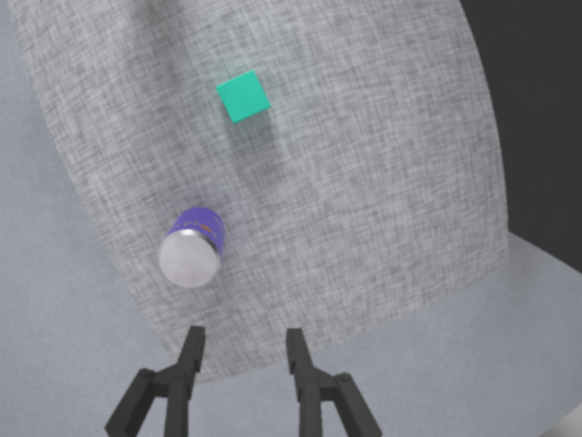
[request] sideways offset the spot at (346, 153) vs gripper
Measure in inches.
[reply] Estimate: 5.4 inches right.
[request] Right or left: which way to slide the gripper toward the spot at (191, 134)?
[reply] Easy: left.
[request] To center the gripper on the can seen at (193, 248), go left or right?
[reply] It's left for the can seen at (193, 248).
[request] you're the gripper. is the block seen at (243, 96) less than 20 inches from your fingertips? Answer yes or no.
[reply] yes
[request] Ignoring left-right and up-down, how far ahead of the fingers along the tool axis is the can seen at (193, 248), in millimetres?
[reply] It's 186 millimetres.
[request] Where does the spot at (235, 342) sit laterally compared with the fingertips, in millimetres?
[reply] Close to 21 millimetres left.
